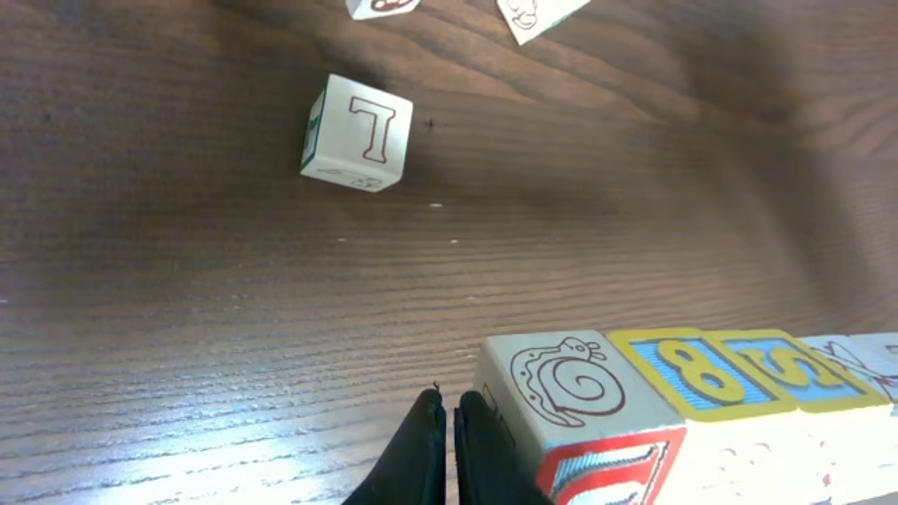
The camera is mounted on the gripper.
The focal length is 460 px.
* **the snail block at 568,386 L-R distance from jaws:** right by 1 inch
